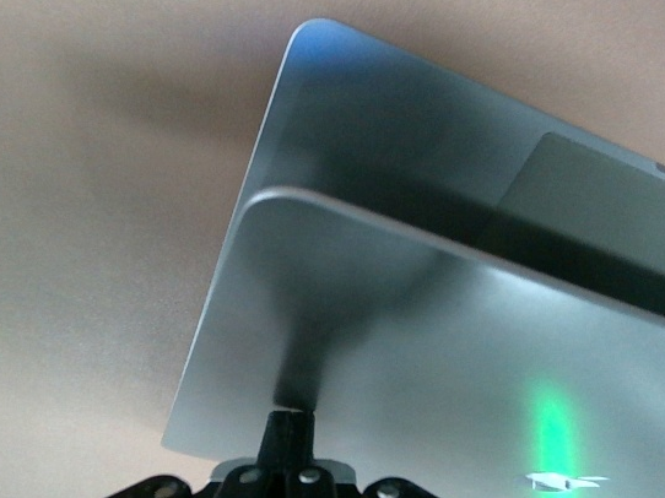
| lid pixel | (438,367) |
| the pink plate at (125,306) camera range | not in frame |
